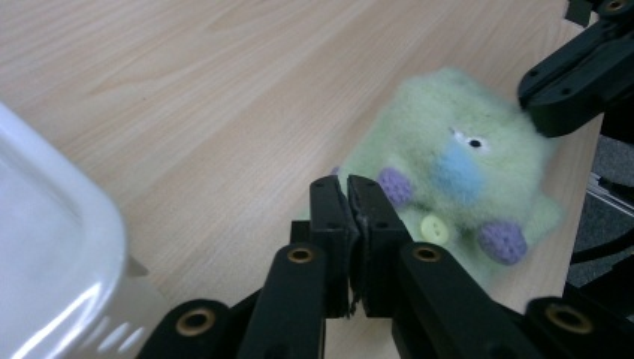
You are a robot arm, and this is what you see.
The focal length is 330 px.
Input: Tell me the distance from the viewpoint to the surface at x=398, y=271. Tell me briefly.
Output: It's 7.2 cm away.
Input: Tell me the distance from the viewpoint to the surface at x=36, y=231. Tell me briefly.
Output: It's 13.6 cm away.
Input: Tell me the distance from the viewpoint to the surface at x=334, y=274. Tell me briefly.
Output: It's 7.8 cm away.
